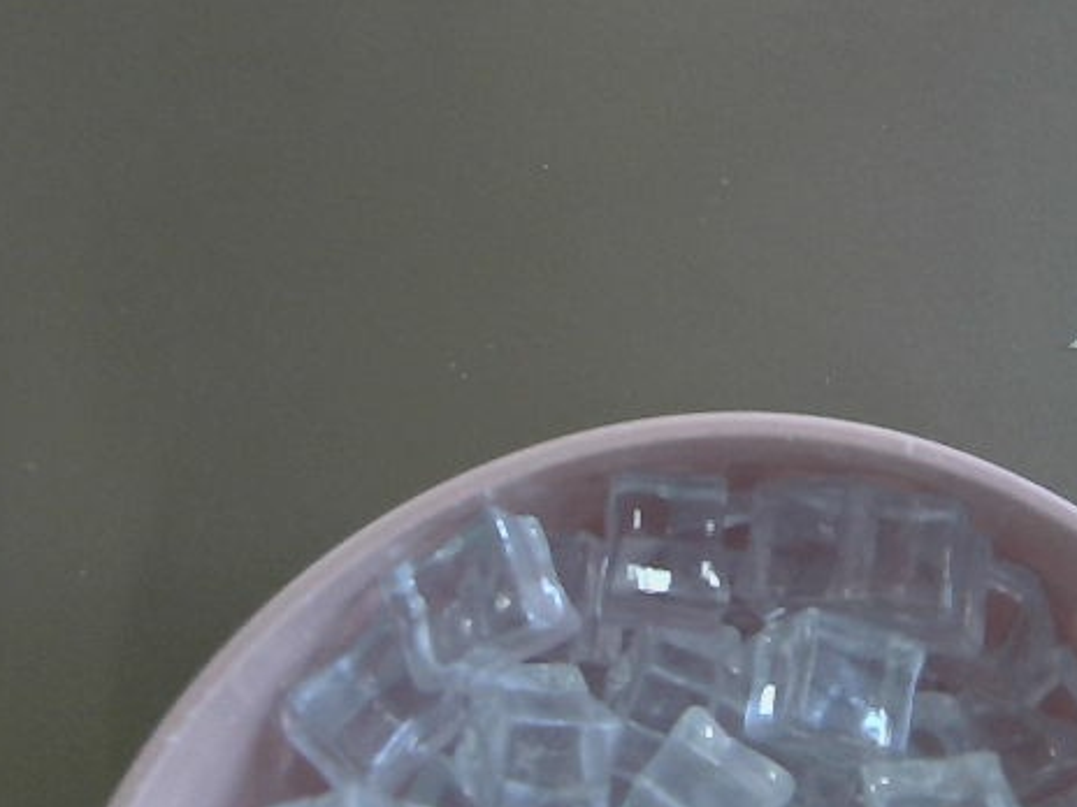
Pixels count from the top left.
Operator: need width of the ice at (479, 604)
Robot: 2.9 centimeters
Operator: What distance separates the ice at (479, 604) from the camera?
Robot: 18.3 centimeters
